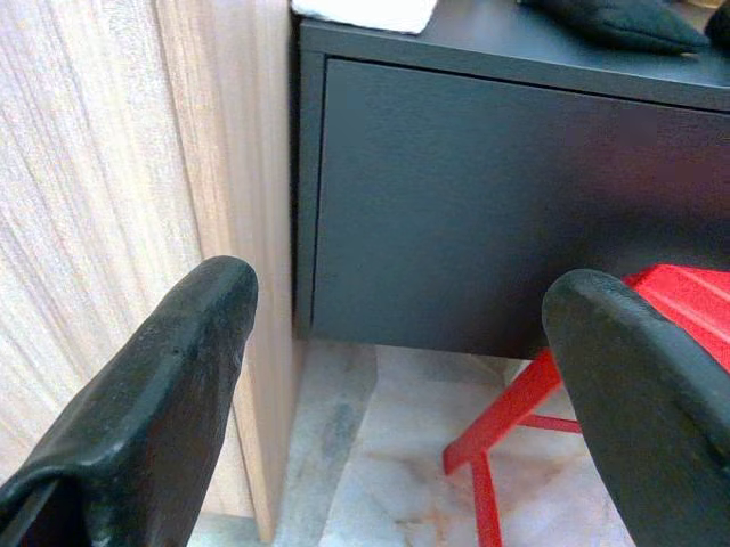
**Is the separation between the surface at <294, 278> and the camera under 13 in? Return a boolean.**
false

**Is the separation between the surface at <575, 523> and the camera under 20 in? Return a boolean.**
false

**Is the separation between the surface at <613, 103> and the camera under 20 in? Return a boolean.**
true

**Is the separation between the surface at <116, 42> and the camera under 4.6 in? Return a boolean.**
false

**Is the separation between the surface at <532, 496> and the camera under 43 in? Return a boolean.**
true

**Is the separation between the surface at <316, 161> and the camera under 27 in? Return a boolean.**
true

